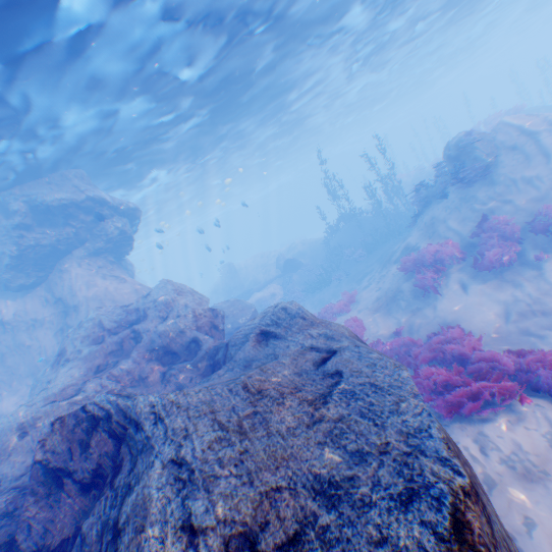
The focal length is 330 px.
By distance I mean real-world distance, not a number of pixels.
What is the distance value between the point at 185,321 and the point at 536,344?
9855 mm

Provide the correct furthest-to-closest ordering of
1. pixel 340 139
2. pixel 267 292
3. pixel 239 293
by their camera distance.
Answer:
pixel 340 139, pixel 239 293, pixel 267 292

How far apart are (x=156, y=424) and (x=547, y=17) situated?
237 feet

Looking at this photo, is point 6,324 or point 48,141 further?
point 6,324

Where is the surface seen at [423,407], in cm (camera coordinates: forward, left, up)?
(336, -155, -138)

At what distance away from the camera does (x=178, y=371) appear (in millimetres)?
9024

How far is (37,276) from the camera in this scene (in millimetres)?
16721

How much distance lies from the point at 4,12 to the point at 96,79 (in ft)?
12.7

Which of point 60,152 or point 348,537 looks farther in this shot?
point 60,152

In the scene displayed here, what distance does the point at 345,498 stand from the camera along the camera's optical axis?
2717 mm

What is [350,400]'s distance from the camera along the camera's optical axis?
3961 millimetres

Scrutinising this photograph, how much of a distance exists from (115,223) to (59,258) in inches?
123

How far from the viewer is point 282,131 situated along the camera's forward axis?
32.1 m

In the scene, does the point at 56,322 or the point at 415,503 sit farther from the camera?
the point at 56,322

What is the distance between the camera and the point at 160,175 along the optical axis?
26065 mm

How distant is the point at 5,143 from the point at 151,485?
14970mm

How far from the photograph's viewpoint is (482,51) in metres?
45.4

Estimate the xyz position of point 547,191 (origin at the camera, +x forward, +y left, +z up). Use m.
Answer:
(11.75, -10.34, 3.19)

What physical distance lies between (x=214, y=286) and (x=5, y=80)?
3005 centimetres

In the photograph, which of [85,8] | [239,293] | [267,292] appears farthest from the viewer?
[239,293]

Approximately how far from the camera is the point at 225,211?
73.2 metres

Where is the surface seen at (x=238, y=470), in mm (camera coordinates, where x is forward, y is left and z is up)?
(3306, 359, -1932)

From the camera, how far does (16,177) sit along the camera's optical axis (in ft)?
51.8
